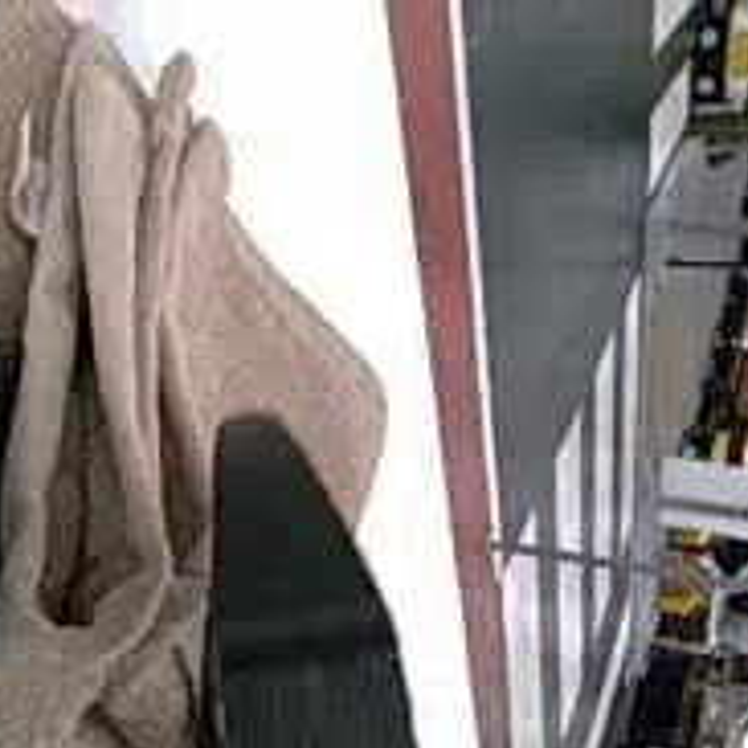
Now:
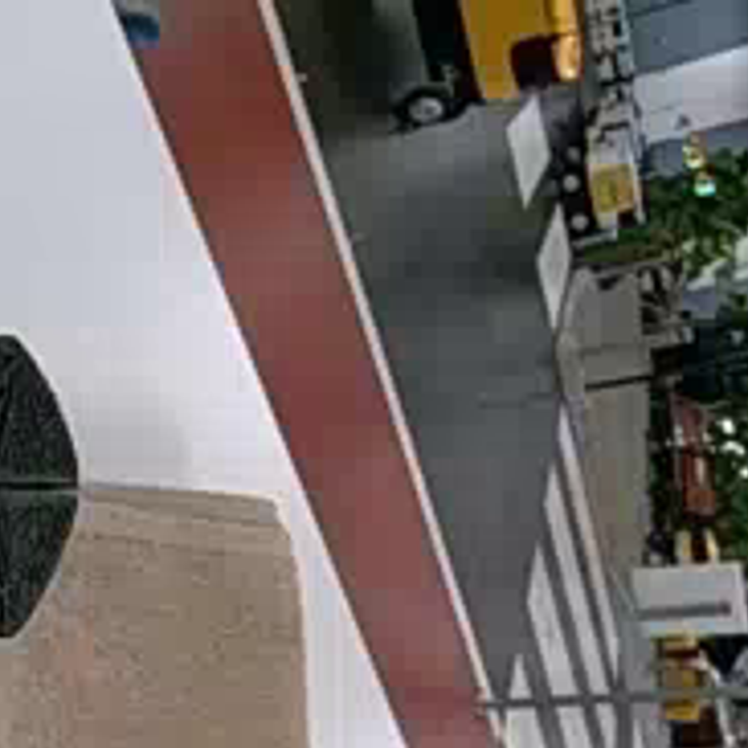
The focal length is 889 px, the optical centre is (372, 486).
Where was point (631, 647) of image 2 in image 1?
[644, 529]
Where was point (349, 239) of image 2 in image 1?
[465, 40]
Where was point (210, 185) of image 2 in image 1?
out of view
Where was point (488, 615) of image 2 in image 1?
[515, 464]
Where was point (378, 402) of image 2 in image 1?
[456, 223]
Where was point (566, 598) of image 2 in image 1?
[593, 466]
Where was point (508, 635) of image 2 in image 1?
[530, 487]
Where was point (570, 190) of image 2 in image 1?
[705, 46]
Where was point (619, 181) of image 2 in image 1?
out of view
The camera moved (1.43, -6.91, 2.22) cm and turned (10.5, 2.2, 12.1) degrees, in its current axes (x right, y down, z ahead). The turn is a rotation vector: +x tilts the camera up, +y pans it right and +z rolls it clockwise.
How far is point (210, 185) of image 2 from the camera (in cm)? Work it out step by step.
Match in image 1: out of view, so can't triangulate
Estimated depth ≈ 219.9 cm
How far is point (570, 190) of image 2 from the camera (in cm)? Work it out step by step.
Match in image 1: (705, 46)
Lens distortion: small
With the camera's turn undone = (705, 46) rotated by (-10.5, -2.2, -12.1) degrees = (569, 187)
Parallax in y = 187 − 190 = -3 px, too small to triangulate
Estimated depth ≈ 845.6 cm
